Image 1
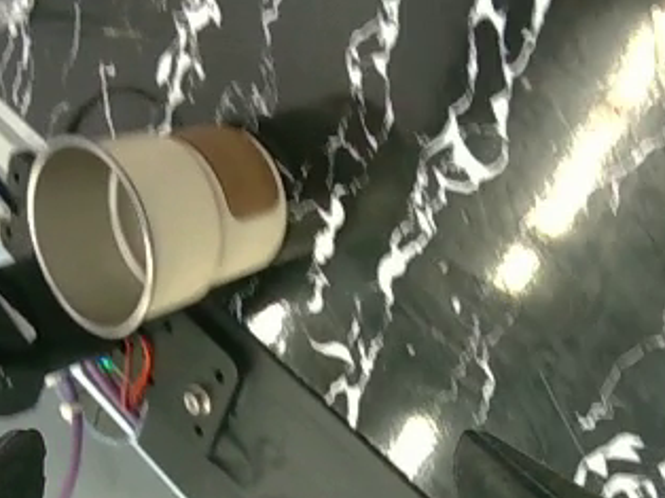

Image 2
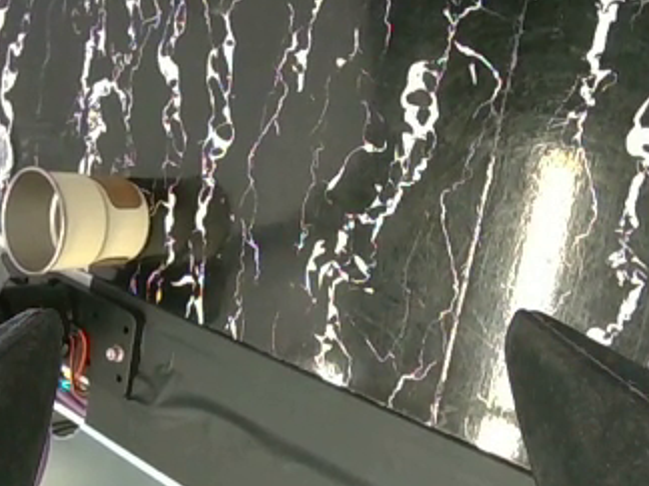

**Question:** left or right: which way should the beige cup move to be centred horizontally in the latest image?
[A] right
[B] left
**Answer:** [A]

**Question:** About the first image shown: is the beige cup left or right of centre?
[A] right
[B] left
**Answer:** [B]

